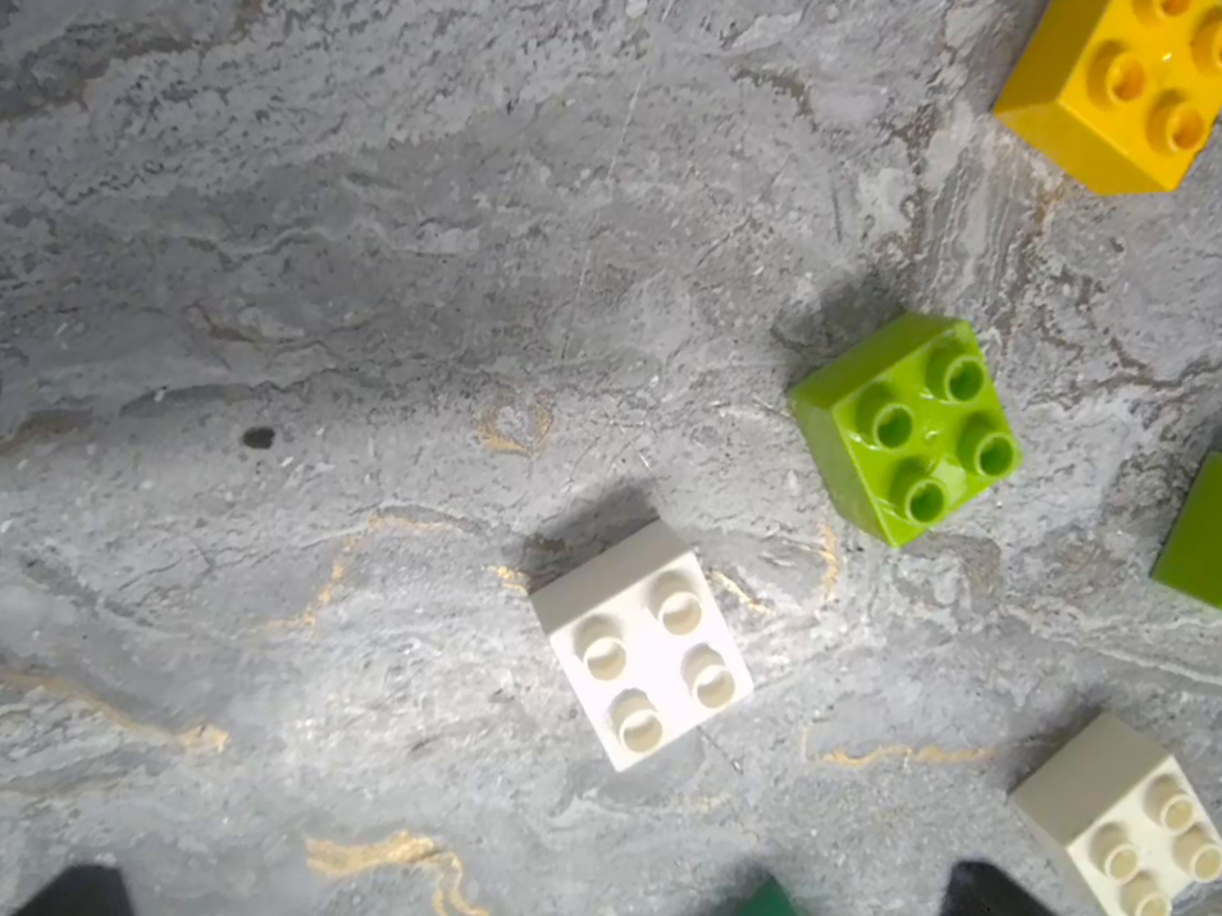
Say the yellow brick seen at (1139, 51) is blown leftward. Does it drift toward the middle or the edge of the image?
the middle
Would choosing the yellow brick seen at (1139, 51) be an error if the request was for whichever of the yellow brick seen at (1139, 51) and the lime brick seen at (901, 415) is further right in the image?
no
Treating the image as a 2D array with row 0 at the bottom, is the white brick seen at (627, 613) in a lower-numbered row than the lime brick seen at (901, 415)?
yes
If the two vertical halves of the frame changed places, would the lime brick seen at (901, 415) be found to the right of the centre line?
no
